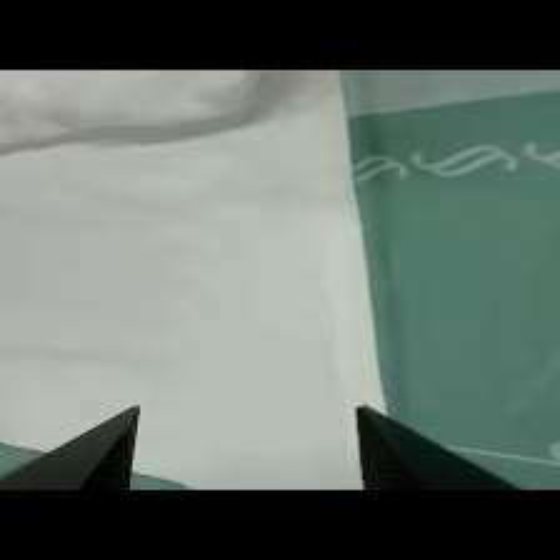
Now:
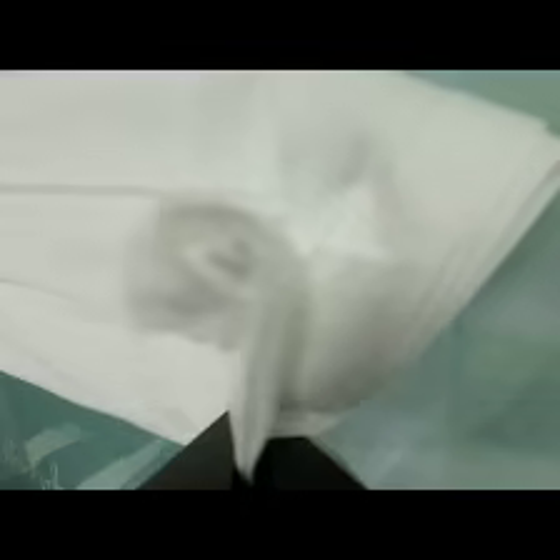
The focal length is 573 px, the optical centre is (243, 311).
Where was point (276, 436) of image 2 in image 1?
on the gripper
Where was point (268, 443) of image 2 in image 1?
on the gripper
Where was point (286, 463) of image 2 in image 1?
on the gripper
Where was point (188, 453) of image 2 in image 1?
on the gripper
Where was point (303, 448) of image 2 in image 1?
on the gripper
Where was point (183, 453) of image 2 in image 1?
on the gripper
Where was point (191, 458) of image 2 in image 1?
on the gripper
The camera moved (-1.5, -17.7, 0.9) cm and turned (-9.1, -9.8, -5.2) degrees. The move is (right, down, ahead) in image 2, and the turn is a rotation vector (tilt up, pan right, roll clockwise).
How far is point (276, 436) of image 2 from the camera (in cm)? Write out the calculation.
In image 1: it moves with the camera, so can't triangulate
Estimated depth ≈ 16.8 cm
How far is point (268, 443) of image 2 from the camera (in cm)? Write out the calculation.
In image 1: it moves with the camera, so can't triangulate
Estimated depth ≈ 16.2 cm
